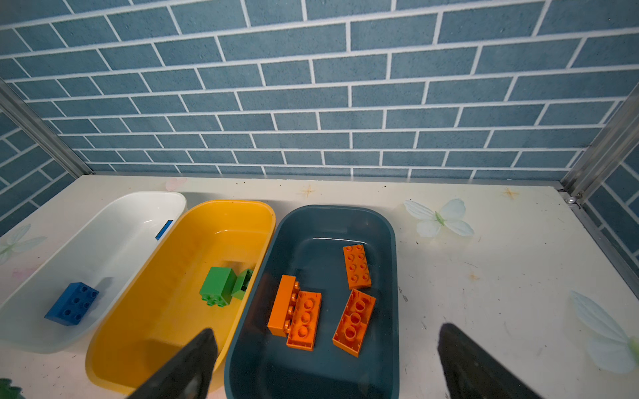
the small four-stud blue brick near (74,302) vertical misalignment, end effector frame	Down 6.8 inches.
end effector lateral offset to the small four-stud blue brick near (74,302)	Left 14.2 inches.
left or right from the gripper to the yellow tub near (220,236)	Left.
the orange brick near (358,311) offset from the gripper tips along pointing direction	5.2 inches.
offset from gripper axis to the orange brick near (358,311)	Right 1.7 inches, down 5.6 inches.
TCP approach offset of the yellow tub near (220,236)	11.1 inches.
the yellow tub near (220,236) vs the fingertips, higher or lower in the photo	Higher.
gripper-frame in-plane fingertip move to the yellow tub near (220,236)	Left 7.2 inches, down 5.4 inches.
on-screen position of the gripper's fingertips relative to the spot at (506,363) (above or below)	Above.
